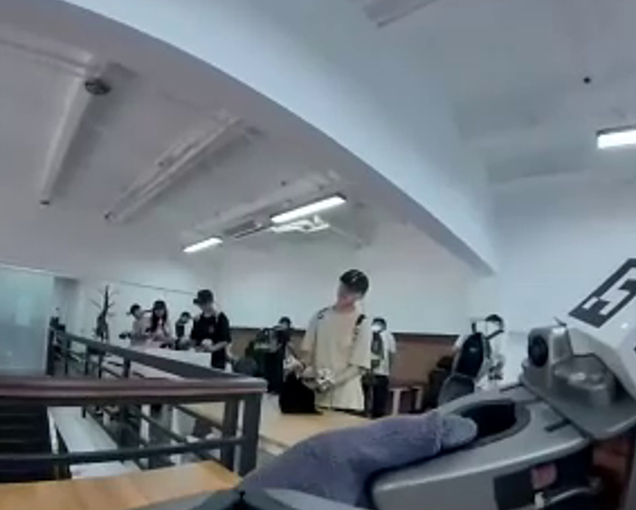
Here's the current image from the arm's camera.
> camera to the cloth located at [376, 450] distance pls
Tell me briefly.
It's 0.15 meters away.
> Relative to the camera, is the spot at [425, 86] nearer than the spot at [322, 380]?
Nope
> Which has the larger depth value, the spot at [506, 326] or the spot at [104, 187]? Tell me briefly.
The spot at [104, 187] is the more distant one.
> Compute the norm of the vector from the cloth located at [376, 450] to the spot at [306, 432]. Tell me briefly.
About 1.47 meters, straight-line.
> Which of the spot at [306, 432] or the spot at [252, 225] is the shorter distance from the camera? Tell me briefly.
The spot at [306, 432], by the look of it.
